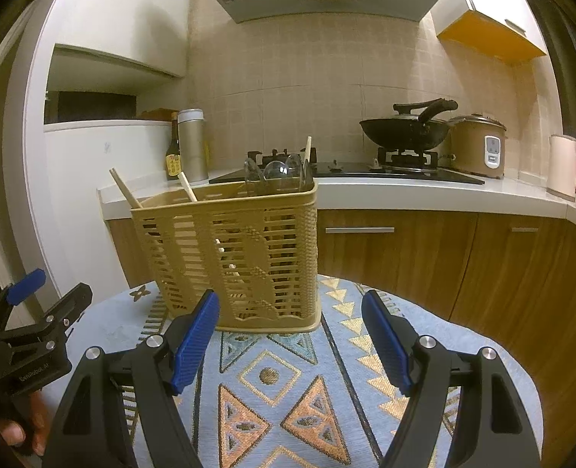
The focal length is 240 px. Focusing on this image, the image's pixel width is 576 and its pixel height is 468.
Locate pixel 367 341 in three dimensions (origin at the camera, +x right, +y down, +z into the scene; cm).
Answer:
(7.9, 10.7, 20.7)

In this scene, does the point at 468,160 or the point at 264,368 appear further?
the point at 468,160

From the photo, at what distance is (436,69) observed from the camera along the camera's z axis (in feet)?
2.361

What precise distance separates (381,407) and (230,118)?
3.626 ft

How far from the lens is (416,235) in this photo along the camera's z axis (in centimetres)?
44.9

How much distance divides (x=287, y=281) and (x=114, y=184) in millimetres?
675

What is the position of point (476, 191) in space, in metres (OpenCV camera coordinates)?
(0.403, -0.092, 0.376)

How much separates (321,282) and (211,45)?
1.187 metres

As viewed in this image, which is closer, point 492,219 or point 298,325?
point 298,325

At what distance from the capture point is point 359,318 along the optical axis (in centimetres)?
23.8

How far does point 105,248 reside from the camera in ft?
1.786

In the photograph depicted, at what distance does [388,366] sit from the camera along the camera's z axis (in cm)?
7.5

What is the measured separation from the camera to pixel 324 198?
439 mm

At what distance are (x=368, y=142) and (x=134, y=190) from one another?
0.930m

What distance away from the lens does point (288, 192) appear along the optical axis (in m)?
0.236

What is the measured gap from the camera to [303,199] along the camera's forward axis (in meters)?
0.175

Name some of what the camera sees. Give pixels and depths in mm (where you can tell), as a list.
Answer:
- chopsticks (125, 190): 190 mm
- kettle (564, 168)
- rice cooker (478, 145): 614 mm
- spoons (278, 171): 240 mm
- wok (404, 133): 572 mm

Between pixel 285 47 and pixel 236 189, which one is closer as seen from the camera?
pixel 236 189
